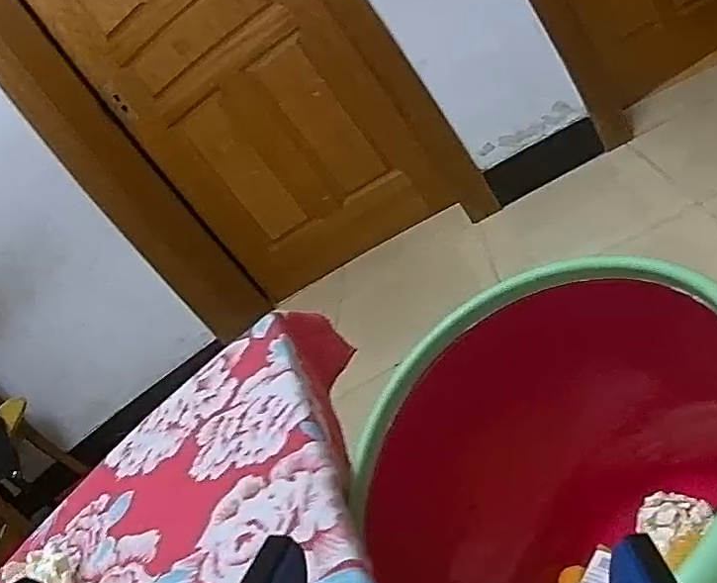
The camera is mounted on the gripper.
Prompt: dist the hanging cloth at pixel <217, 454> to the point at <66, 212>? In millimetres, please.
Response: Best guess: 1664 mm.

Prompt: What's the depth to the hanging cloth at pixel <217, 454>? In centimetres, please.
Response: 40.2 cm, roughly.

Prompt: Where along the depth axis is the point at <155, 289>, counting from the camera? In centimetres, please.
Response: 192.5 cm or so.

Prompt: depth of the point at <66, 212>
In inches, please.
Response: Somewhere near 70.3 in.

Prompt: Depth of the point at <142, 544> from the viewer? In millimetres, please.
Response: Depth: 376 mm.

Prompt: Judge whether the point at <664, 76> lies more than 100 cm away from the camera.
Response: yes

